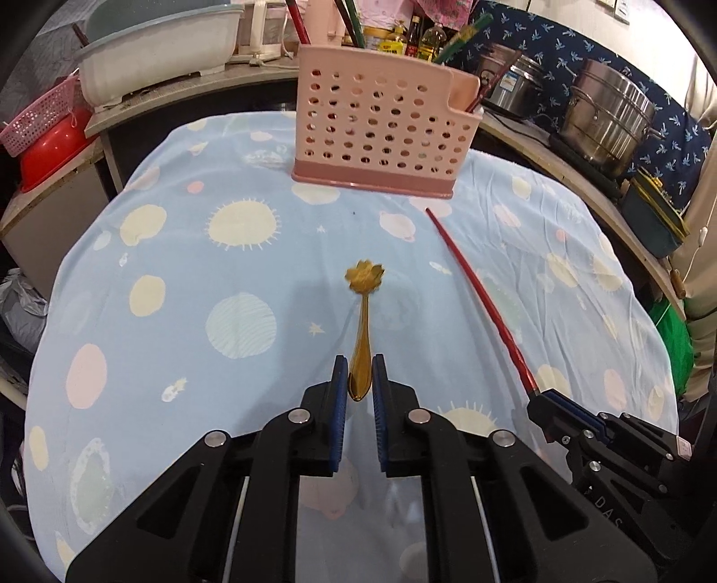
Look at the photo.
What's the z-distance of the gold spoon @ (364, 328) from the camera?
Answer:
17.8 cm
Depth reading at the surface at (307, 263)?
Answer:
20.6 cm
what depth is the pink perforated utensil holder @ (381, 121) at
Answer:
22.3 cm
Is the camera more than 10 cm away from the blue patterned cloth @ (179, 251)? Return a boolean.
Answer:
true
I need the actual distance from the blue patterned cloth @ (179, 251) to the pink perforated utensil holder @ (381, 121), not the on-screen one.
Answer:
21.2 cm
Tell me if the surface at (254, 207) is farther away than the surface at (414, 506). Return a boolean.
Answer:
true
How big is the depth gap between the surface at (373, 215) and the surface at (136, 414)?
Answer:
13.9 cm
